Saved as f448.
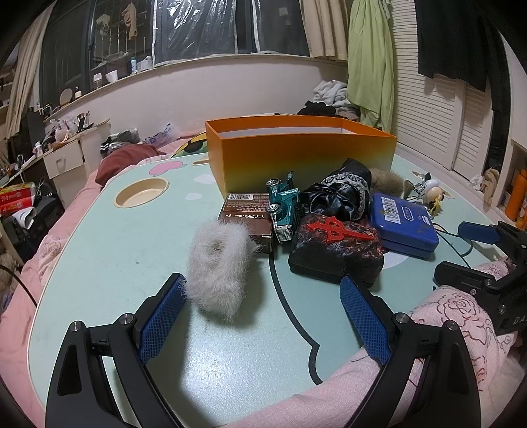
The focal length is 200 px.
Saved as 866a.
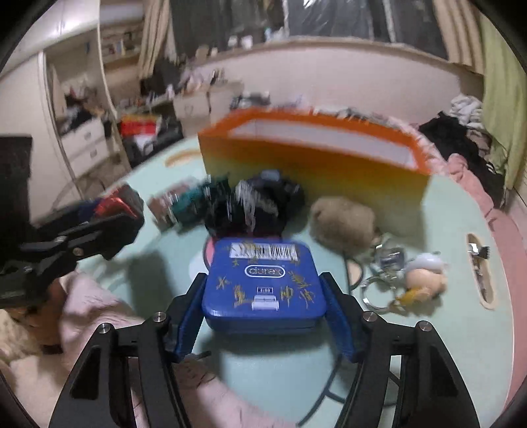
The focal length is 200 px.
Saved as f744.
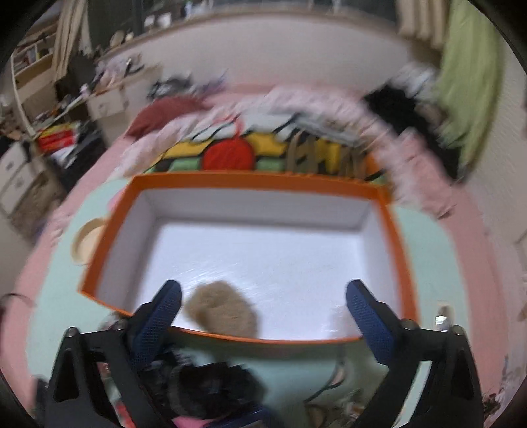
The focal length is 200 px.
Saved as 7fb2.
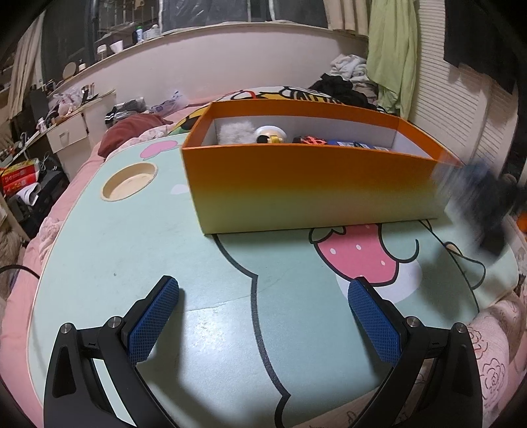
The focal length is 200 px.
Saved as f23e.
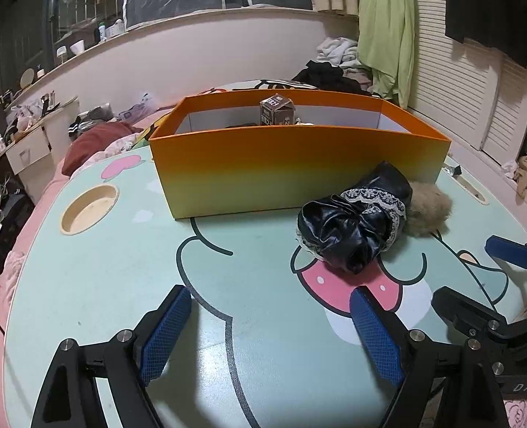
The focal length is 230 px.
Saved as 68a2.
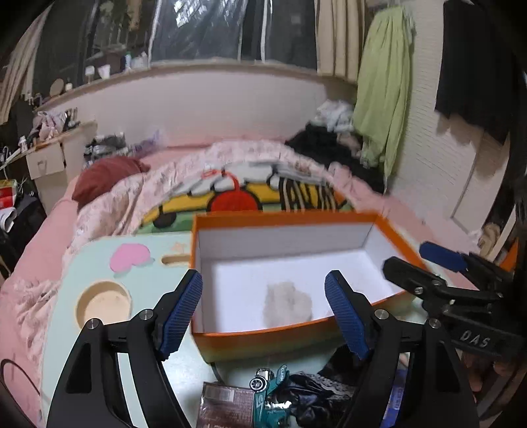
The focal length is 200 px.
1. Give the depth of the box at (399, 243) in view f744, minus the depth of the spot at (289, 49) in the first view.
-94.2 centimeters
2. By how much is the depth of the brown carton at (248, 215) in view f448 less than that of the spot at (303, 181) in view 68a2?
19.7 centimeters
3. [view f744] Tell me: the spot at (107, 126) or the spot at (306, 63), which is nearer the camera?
the spot at (306, 63)
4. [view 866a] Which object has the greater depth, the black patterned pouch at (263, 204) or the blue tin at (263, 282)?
the black patterned pouch
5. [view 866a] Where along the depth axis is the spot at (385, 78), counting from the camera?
84.9 centimeters
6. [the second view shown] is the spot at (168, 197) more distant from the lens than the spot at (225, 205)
yes
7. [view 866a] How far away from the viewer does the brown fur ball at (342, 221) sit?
13.7 centimeters
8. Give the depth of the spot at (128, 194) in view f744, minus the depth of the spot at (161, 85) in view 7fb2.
-87.6 centimeters
